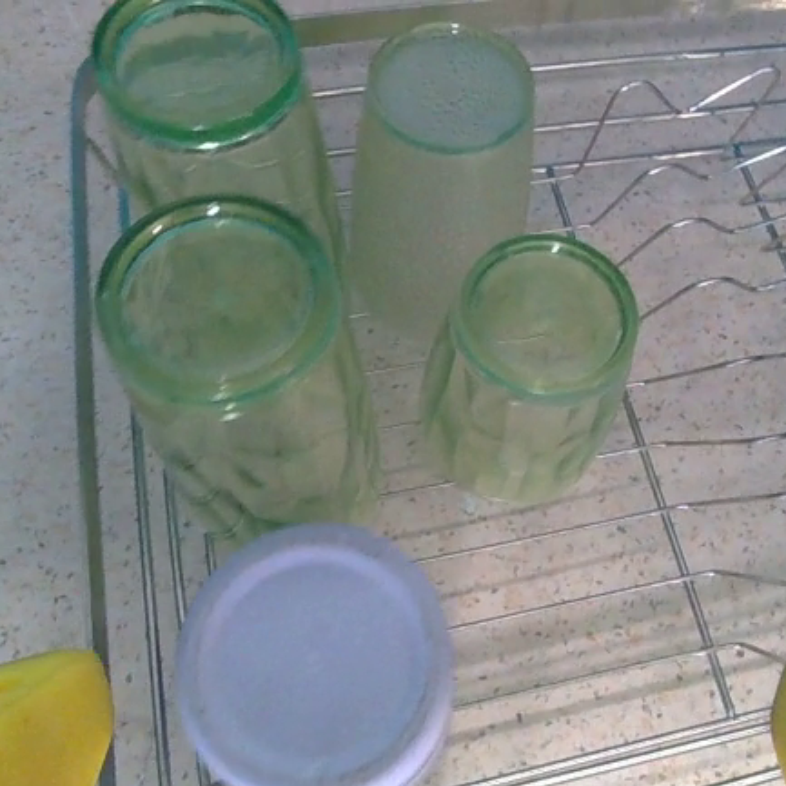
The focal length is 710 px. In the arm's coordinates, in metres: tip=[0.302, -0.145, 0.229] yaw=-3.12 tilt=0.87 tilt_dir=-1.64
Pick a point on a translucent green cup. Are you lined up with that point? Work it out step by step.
Translucent green cup: at (527, 371)
Going straight down, the gripper lands at: (410, 707)
Error right in the image ~ 0.038 m
Error up in the image ~ 0.102 m
Image right, in the arm's axes = (cos(yaw), sin(yaw)) = (cos(-3.12), sin(-3.12)) = (-1.000, -0.022)
Image up, in the arm's axes = (-sin(yaw), cos(yaw)) = (0.022, -1.000)
Move = error right * image right + error up * image up = 0.038 * (-1.000, -0.022) + 0.102 * (0.022, -1.000) = (-0.036, -0.103) m
Goal = tip + move = (0.302, -0.145) + (-0.036, -0.103) = (0.266, -0.248) m
Length of the move = sqrt((-0.036)**2 + (-0.103)**2) = 0.109 m
Lined up (within 0.02 m)? 0.109 >= 0.02, so no
